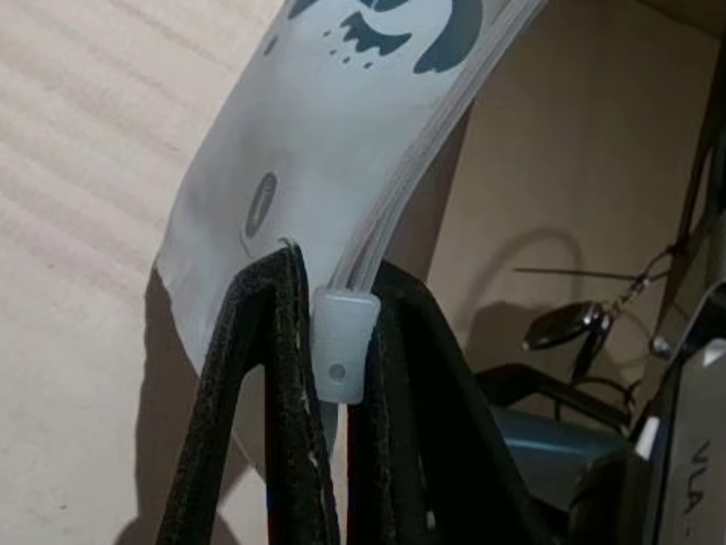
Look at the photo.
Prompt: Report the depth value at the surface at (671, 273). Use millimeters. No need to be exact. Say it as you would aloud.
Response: five hundred seventy-three millimetres

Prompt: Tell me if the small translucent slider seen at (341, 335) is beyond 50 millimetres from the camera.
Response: yes

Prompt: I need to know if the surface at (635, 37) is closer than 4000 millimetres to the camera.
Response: yes

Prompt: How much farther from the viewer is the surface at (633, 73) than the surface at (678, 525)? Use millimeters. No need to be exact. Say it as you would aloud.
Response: one thousand ninety-two millimetres

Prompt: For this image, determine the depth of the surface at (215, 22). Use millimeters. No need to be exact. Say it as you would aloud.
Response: two hundred fifty-four millimetres

